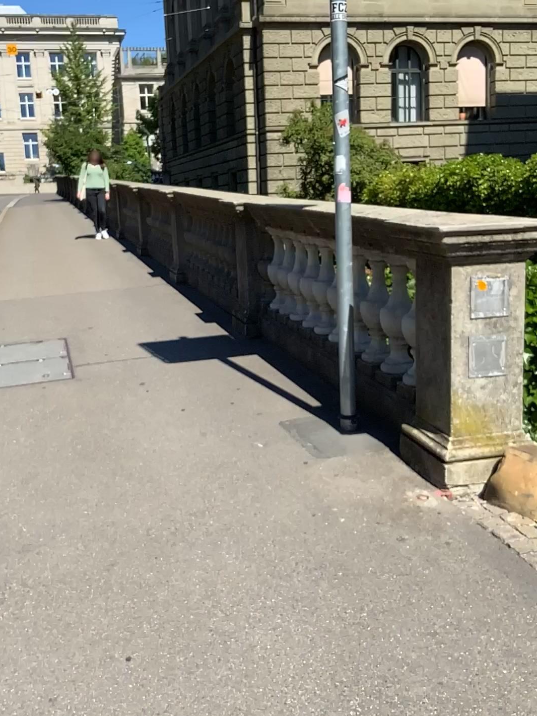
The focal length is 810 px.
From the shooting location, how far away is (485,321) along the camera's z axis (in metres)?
3.31

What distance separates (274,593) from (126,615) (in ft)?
1.54

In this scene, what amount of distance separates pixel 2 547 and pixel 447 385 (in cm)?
184

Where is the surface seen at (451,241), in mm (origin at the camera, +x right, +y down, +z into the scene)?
(720, -457, 3212)

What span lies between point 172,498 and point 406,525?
97 cm

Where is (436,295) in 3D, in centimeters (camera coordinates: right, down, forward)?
(73, -28, 356)

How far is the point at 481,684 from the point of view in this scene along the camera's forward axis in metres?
2.17

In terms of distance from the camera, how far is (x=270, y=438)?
406 centimetres

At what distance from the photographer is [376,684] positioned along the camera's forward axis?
218 cm

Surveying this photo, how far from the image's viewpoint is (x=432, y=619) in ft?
8.05

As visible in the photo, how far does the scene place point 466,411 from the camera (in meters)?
3.33

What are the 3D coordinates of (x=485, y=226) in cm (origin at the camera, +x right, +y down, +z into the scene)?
(86, -52, 323)

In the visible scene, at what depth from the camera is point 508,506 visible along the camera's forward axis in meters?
3.20

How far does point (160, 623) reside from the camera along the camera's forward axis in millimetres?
2491

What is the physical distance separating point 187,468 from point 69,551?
84cm

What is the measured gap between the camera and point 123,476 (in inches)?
142
